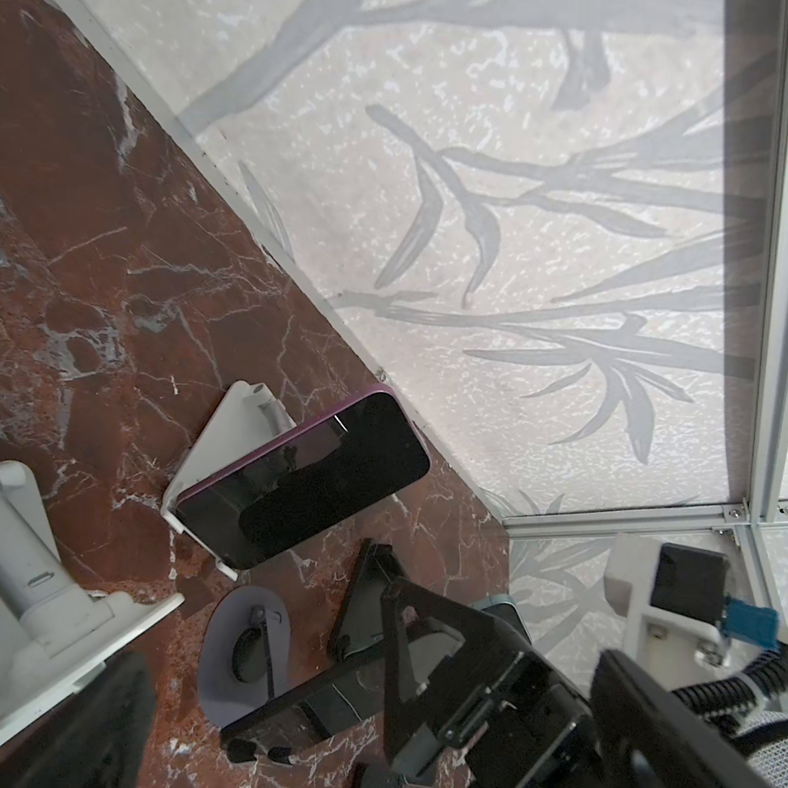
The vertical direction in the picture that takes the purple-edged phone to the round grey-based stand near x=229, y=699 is down.
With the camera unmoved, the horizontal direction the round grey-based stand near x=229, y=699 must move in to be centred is right.
